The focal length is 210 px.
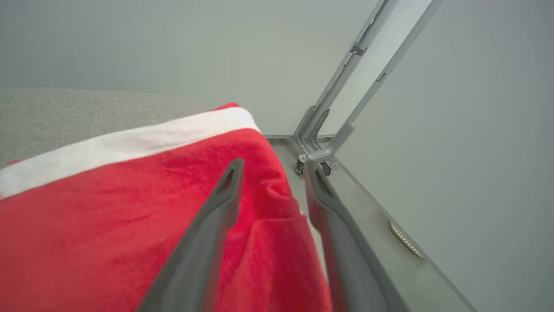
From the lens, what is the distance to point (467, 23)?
0.442 meters

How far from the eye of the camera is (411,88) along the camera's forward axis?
0.542 m

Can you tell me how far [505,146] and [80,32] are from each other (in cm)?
87.3

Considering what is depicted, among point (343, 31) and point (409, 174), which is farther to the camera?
point (343, 31)

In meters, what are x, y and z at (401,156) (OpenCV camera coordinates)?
(0.344, 0.007, 0.574)

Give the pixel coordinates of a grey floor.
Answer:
(390, 243)

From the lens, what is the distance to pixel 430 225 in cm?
53.1

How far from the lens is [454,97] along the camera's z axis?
1.556 feet

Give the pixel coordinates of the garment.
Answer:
(107,208)

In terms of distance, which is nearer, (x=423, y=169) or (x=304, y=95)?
(x=423, y=169)

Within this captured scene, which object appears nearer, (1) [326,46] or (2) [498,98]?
(2) [498,98]

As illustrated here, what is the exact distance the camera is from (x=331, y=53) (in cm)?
69.7

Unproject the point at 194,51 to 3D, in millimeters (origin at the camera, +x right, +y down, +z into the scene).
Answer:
(-194, -244, 502)

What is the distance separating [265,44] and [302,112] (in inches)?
12.41

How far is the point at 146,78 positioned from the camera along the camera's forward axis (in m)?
0.488

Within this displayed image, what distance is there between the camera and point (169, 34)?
0.456 meters

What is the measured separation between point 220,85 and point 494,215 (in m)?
0.730

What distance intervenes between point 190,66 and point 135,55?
4.61 inches

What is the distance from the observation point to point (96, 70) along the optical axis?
16.91 inches
